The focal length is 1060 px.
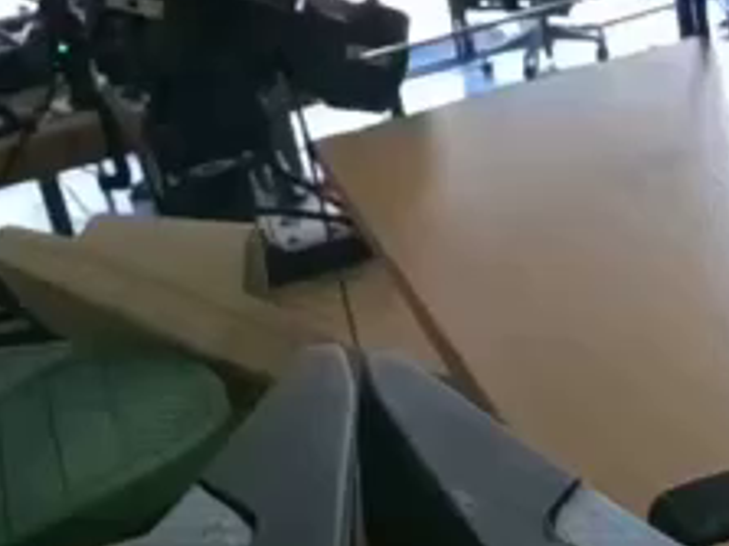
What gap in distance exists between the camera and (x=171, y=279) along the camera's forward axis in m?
0.514

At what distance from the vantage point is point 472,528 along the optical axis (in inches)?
2.75

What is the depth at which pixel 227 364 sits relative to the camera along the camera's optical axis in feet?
1.561

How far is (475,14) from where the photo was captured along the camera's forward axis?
434.8 centimetres

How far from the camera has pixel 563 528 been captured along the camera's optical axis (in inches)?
2.77

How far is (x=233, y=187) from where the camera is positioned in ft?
2.476

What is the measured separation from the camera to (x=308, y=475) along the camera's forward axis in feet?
0.254

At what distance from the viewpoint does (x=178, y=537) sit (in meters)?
0.068

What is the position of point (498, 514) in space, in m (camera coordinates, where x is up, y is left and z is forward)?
(-0.016, -0.009, 0.072)

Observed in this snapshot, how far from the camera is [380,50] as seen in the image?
62.4 cm

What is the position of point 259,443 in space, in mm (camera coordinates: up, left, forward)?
(-13, 8, 83)
